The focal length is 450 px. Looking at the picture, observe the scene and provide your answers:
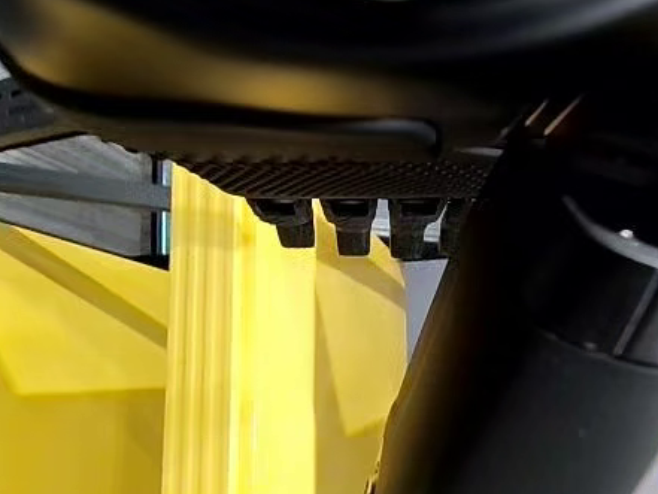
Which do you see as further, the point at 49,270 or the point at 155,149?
the point at 49,270

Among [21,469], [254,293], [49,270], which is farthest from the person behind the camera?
[49,270]

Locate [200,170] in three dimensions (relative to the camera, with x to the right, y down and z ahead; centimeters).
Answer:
(-2.4, -1.4, 9.3)

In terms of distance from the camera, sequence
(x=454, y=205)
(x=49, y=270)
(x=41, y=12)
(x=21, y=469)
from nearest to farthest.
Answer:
(x=41, y=12), (x=454, y=205), (x=21, y=469), (x=49, y=270)

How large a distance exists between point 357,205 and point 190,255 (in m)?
0.198

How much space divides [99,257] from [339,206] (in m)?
0.624

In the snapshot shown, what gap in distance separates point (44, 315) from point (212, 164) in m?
0.607

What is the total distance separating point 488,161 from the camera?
6.8 centimetres

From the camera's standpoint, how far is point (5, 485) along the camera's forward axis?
51.5cm

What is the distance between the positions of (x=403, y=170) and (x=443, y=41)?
31 millimetres

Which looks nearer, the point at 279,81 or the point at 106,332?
the point at 279,81

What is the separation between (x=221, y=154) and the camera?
0.075 m

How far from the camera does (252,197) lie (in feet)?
0.382

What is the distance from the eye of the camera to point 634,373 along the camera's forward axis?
0.180ft

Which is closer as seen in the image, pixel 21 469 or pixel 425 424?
pixel 425 424

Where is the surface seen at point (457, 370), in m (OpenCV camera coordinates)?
(0.020, 0.020, 0.068)

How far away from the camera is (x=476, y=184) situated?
8.0 cm

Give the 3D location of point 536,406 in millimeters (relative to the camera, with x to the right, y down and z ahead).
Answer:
(30, 23, 61)

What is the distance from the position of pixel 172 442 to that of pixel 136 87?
0.275 m

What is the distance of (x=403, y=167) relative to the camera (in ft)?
0.254

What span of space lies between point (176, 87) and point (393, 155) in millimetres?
30

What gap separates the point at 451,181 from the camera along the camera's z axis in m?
0.080

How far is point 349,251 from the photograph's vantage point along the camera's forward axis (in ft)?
0.604
